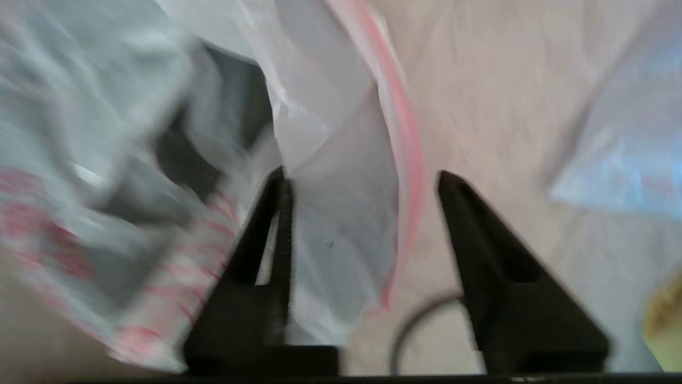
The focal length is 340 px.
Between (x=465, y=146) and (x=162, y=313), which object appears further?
(x=465, y=146)

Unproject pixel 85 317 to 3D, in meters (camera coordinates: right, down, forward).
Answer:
(-0.135, 0.065, 0.178)

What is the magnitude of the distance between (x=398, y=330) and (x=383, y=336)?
0.084 ft

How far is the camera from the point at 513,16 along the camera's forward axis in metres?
0.40

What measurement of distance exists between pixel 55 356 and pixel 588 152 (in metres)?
0.82

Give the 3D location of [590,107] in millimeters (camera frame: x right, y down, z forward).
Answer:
(301, -104, 416)

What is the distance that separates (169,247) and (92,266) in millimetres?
39

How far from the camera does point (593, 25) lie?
39.9cm

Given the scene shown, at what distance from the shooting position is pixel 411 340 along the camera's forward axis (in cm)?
51.5

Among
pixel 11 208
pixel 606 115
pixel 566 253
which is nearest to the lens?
pixel 11 208

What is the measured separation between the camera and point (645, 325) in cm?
48.2

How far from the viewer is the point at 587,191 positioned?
15.05 inches

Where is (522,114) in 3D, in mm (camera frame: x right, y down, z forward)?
(221, -97, 422)

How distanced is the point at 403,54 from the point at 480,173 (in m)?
0.18

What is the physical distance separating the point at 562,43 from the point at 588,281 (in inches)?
12.72

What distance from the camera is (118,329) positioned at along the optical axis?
7.04 inches

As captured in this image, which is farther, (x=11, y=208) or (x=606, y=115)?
(x=606, y=115)

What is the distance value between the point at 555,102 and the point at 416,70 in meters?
0.17

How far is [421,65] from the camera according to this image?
41.6 cm

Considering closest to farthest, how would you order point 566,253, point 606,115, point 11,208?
point 11,208 → point 606,115 → point 566,253

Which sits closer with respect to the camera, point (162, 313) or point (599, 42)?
point (162, 313)

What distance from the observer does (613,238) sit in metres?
0.46

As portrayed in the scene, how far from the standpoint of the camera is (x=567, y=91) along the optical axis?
16.25 inches
